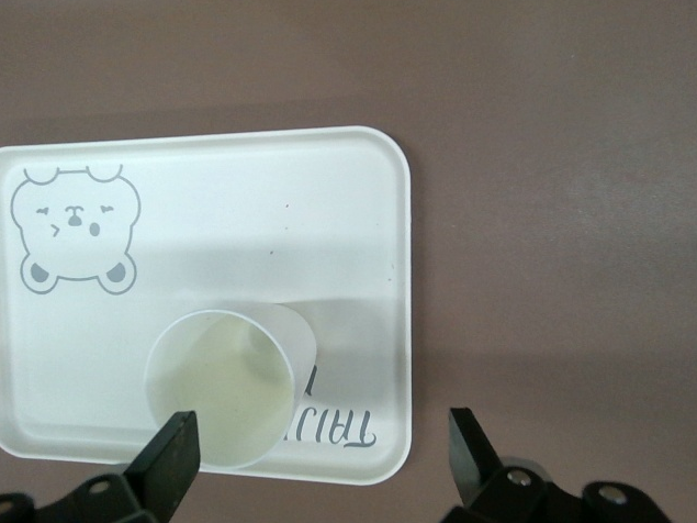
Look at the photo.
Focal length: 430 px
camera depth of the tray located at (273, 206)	275 mm
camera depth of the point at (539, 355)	255 mm
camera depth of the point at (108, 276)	298 mm
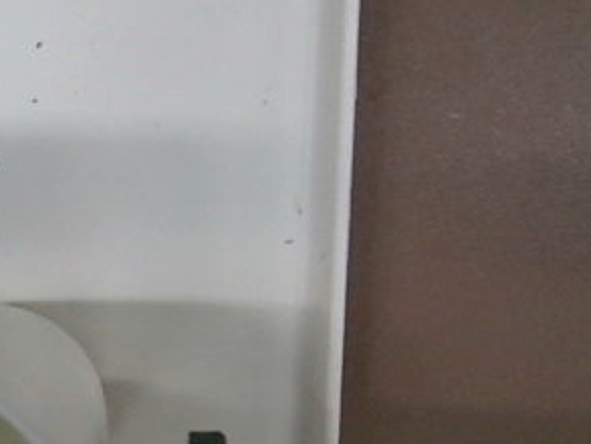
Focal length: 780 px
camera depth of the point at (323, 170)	194 mm
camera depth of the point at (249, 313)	198 mm
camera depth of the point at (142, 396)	199 mm
